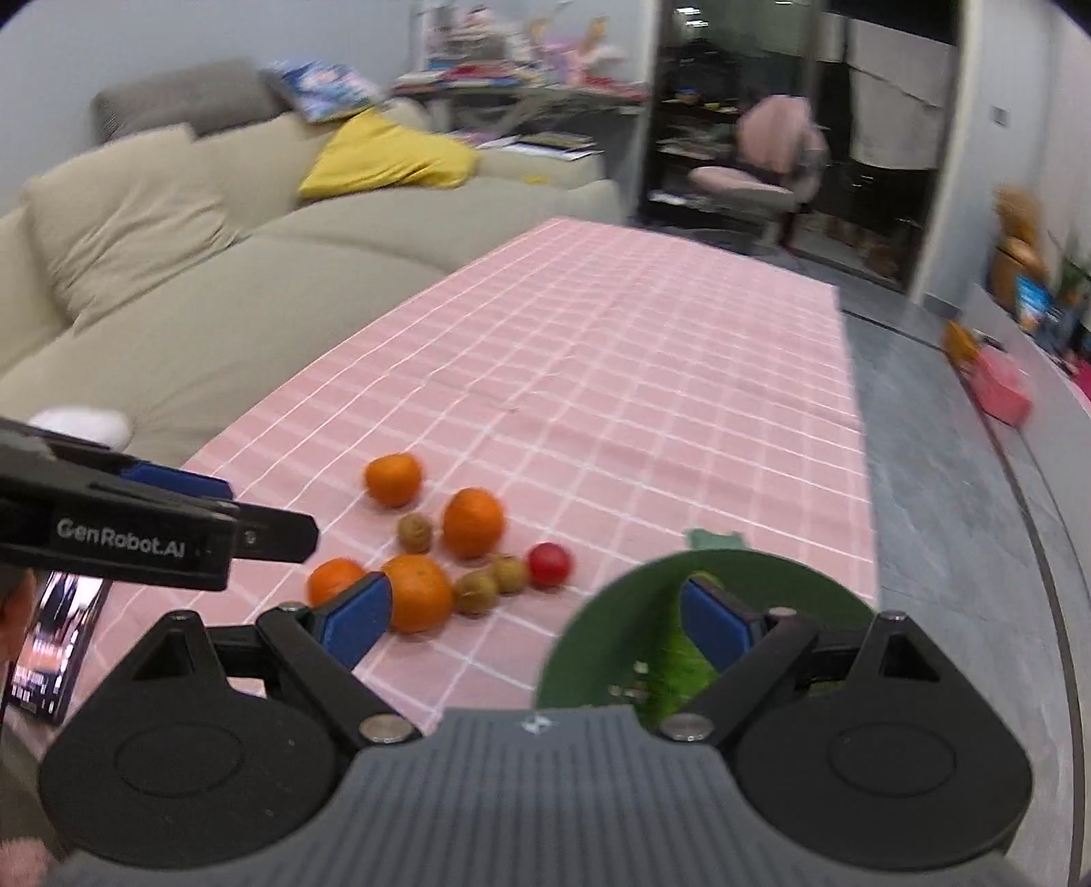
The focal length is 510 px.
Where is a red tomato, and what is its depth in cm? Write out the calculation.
Location: (549, 565)
Opposite edges: (546, 541), (555, 590)
Size in pixels = √((555 − 546)² + (590 − 541)²) = 50 px
Real size ≈ 3.1 cm
Distance from the camera = focal length × real size / size in pixels = 510 × 3.1 / 50 = 31.6 cm
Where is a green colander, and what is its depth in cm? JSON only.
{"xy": [628, 615], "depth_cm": 24.7}
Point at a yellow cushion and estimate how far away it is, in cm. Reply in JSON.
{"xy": [389, 161], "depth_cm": 113.7}
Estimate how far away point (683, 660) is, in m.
0.225
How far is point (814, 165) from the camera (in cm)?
164.4
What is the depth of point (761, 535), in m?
0.363
